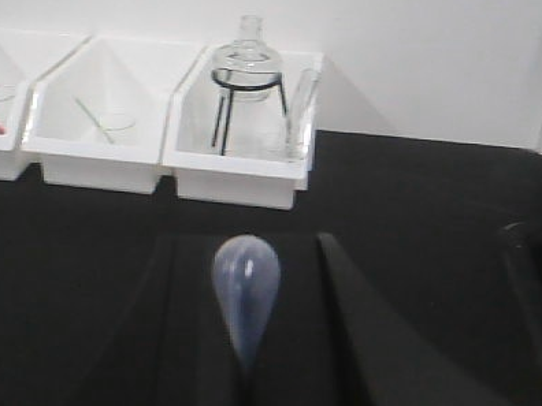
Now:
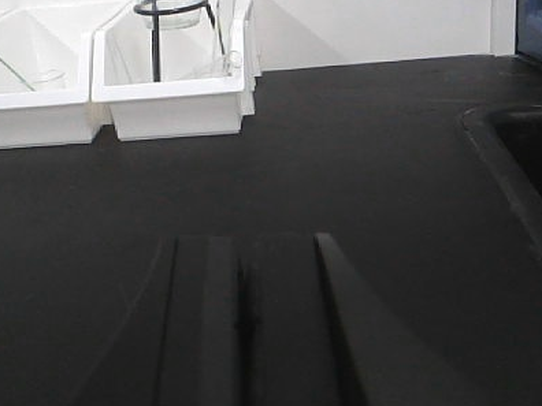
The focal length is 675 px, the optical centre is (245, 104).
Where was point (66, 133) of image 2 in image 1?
[131, 183]
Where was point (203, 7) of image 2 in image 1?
[276, 86]
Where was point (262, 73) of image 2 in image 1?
[317, 134]
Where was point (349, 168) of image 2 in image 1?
[393, 279]
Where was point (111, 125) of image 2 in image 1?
[171, 177]
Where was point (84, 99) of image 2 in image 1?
[154, 160]
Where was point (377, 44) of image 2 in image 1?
[429, 123]
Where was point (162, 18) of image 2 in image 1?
[237, 93]
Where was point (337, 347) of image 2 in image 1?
on the gripper
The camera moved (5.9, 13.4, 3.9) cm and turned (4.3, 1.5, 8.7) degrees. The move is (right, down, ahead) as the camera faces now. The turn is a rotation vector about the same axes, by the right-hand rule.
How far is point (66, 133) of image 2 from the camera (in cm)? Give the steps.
In image 1: (131, 183)
Lens distortion: small
Without the rotation = (131, 183) rotated by (-4.3, -1.5, -8.7) degrees = (129, 253)
Disparity in y = 253 - 133 = 120 px
Pixels from centre = 253 - 104 = 149 px
Depth = (focal length * move down - pixels from centre * move ahead) / disparity = (675 * 13.4 - 149 * 3.9) / 120 = (9045 - 581.1) / 120 = 8463.9 / 120 = 70.5 cm
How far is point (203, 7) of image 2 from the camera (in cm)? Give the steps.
In image 1: (276, 86)
Lens distortion: small
Without the rotation = (276, 86) rotated by (-4.3, -1.5, -8.7) degrees = (259, 133)
Disparity in y = 133 - 7 = 126 px
Pixels from centre = 133 - 104 = 29 px
Depth = (focal length * move down - pixels from centre * move ahead) / disparity = (675 * 13.4 - 29 * 3.9) / 126 = (9045 - 113.1) / 126 = 8931.9 / 126 = 70.9 cm
